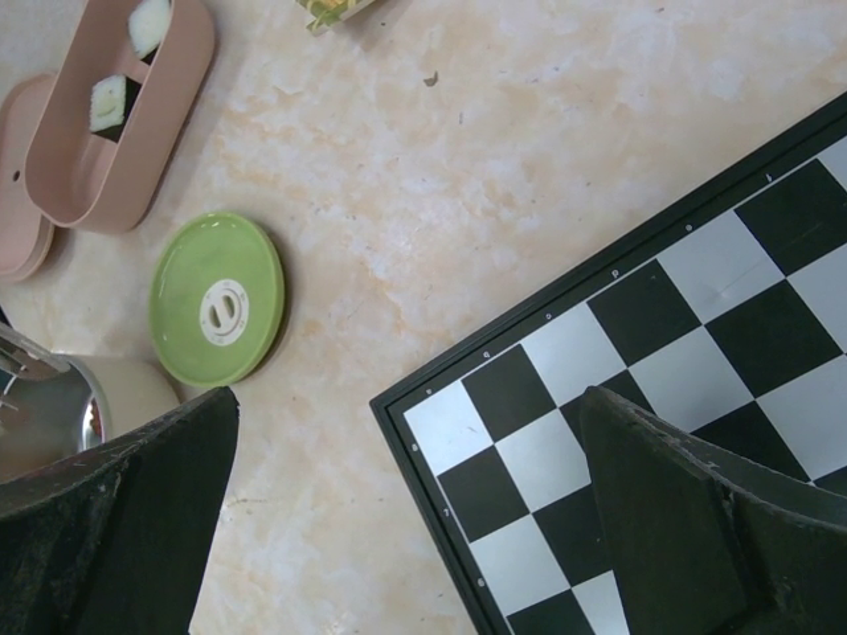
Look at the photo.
<question>If this photo were printed and then turned round through a full circle, which side would the green lid @ (215, 311) be on, right or left?</question>
<answer>left</answer>
<question>With columns numbered from the right edge, is the column shift that would bring the checkerboard @ (776, 316) to the centre positive or negative?</question>
<answer>positive</answer>
<question>Suppose someone pokes the green lid @ (215, 311) so it slides left in the picture; does it go away from the centre or toward the centre of the frame?</question>
<answer>away from the centre</answer>
